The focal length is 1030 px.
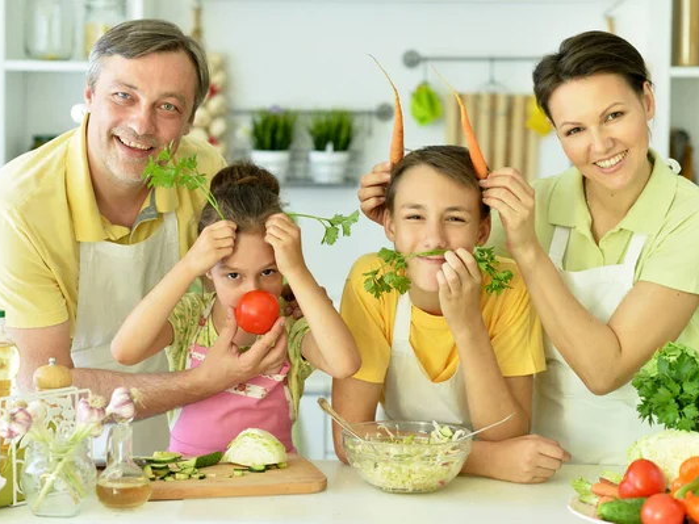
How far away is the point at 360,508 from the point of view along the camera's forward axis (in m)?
1.80

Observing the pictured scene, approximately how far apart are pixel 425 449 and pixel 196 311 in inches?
31.4

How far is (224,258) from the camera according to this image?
87.1 inches

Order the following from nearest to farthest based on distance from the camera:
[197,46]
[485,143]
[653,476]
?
[653,476]
[197,46]
[485,143]

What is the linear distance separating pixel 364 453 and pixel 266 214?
0.63m

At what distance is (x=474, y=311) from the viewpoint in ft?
6.86

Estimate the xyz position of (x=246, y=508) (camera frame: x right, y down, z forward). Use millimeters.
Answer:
(-178, 427, 1778)

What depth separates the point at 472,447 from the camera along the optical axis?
6.75 feet

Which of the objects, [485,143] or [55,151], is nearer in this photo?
[55,151]

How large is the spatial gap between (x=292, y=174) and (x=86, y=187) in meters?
2.09

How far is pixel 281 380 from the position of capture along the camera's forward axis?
2.37 meters

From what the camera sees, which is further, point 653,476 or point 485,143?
point 485,143

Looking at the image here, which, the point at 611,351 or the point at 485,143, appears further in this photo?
the point at 485,143

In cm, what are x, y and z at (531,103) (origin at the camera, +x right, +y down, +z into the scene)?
(77, -67, 436)

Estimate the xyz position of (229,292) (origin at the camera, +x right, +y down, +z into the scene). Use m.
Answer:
(-0.26, 0.07, 2.25)

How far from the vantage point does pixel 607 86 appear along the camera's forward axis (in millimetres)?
2225

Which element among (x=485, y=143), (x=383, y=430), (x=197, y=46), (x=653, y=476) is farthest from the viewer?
(x=485, y=143)

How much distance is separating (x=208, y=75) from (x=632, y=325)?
3.80 feet

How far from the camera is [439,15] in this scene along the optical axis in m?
4.40

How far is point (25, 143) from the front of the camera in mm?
4219

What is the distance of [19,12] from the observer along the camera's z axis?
406cm

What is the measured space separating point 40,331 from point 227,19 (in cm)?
245

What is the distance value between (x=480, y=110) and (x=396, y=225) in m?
2.24
